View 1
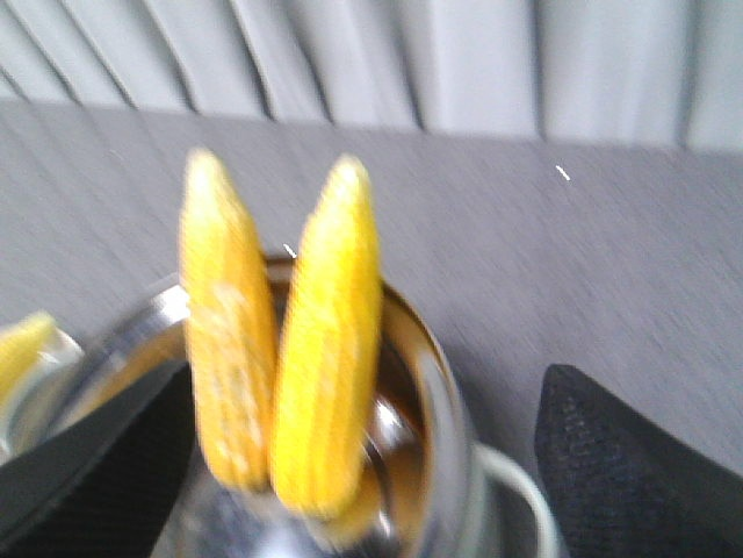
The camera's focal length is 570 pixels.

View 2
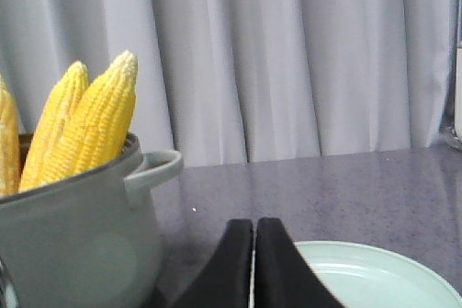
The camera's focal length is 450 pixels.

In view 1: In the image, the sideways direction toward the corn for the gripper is left.
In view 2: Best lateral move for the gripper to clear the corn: right.
